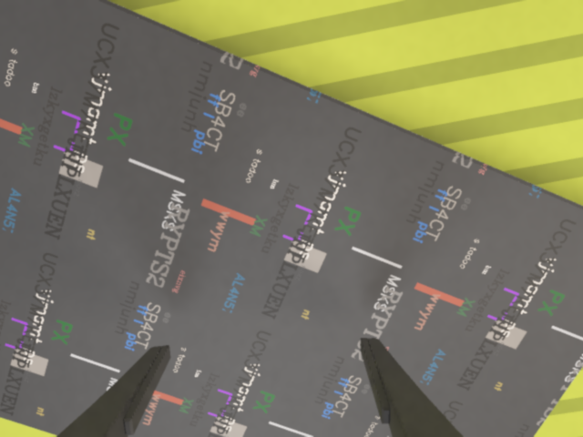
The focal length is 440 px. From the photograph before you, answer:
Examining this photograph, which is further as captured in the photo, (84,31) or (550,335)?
(550,335)

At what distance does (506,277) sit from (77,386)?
0.157 meters

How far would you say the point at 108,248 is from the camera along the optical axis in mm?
148

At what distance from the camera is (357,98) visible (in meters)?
0.142

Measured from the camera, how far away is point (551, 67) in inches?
5.38

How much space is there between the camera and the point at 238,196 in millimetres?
141

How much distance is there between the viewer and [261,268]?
0.148m

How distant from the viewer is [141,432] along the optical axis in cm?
17.0

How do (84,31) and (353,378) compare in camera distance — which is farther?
(353,378)

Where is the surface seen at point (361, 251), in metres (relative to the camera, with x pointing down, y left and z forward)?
(0.011, -0.023, 0.145)

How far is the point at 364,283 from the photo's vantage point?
14.8 cm

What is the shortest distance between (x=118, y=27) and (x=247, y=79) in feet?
0.127

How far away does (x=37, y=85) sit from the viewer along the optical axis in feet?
0.437

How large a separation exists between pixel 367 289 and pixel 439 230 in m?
0.031

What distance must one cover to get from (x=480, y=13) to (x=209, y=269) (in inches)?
4.62

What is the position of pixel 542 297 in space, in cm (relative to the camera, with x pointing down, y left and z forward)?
(2.7, -8.5, 14.7)
